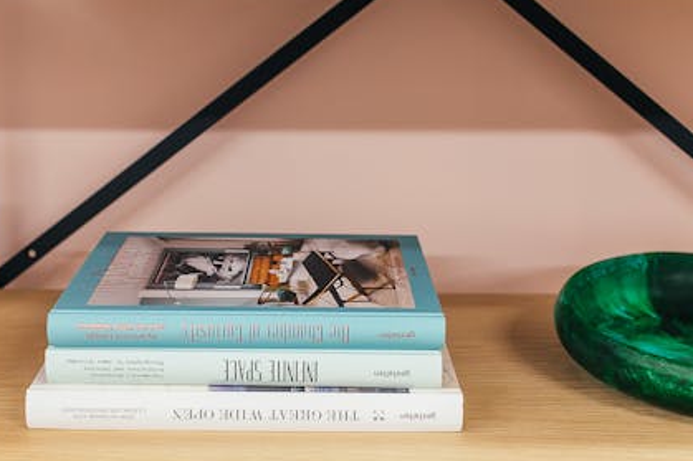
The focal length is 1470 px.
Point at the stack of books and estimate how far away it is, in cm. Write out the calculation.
Location: (247, 336)
Edges: (48, 339), (442, 336)
Span in the image = √((442 − 48)² + (339 − 336)²) = 394 px
Physical span ≈ 29.3 cm
Distance from the camera = focal length × physical span ÷ span in the image = 1470 × 29.3 ÷ 394 = 109.3 cm
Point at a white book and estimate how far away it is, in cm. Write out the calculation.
Location: (247, 407)
Edges: (25, 407), (462, 407)
Span in the image = 462 − 25 = 437 px
Physical span ≈ 32.3 cm
Distance from the camera = focal length × physical span ÷ span in the image = 1470 × 32.3 ÷ 437 = 108.7 cm
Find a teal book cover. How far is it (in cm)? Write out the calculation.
Location: (252, 291)
Edges: (60, 298), (434, 291)
Span in the image = √((434 − 60)² + (298 − 291)²) = 374 px
Physical span ≈ 28.9 cm
Distance from the camera = focal length × physical span ÷ span in the image = 1470 × 28.9 ÷ 374 = 113.6 cm
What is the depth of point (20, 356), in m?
1.210
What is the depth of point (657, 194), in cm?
140.6
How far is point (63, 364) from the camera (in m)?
1.089
